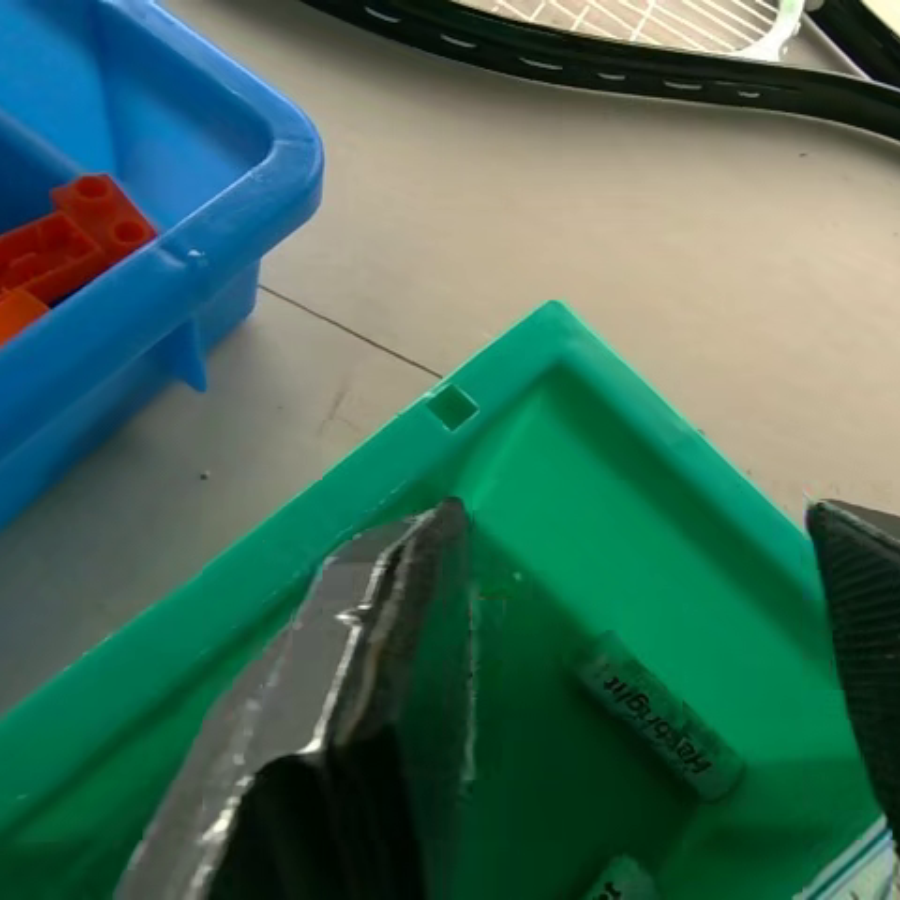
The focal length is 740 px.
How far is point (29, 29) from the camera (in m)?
0.160
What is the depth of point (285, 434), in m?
0.186
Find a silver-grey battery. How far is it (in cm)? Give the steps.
Pixel: (655, 717)
Edge pixels: (593, 656), (731, 788)
Apparent size = sqrt((731 - 593)^2 + (788 - 656)^2) = 191 px
True size ≈ 4.4 cm
Depth = focal length * true size / apparent size = 740 * 4.4 / 191 = 17.0 cm
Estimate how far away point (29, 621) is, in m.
0.150
